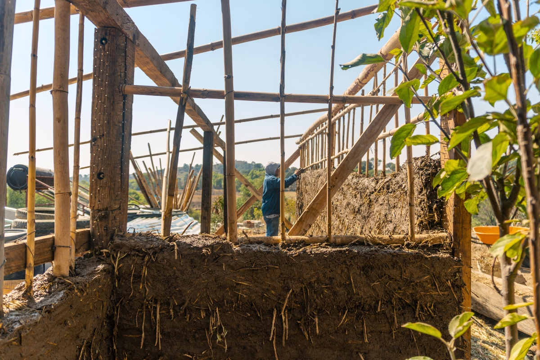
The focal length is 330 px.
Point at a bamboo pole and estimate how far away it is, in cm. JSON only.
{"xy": [78, 142], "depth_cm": 242.7}
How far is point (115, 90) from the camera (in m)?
2.59
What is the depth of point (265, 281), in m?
2.55
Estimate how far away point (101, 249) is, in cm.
259.6
